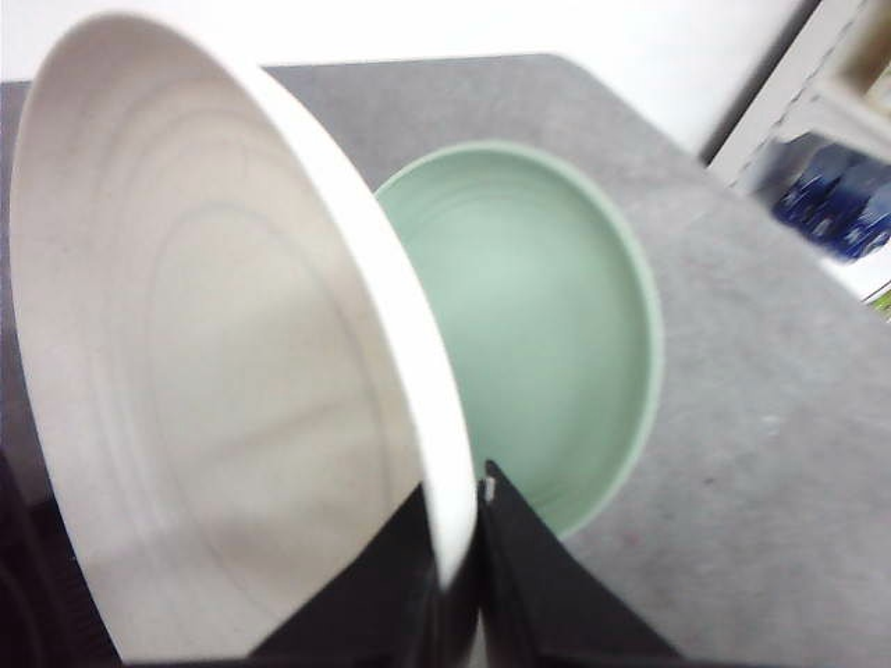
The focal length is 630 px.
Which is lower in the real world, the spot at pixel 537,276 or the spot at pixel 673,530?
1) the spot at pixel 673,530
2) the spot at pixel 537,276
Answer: 1)
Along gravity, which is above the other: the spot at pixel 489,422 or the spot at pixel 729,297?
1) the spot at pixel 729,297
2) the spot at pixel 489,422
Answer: 2)
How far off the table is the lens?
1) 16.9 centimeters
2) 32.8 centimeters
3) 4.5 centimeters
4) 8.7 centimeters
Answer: 2)
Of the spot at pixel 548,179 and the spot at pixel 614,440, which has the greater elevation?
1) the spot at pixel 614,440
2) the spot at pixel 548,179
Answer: 2)
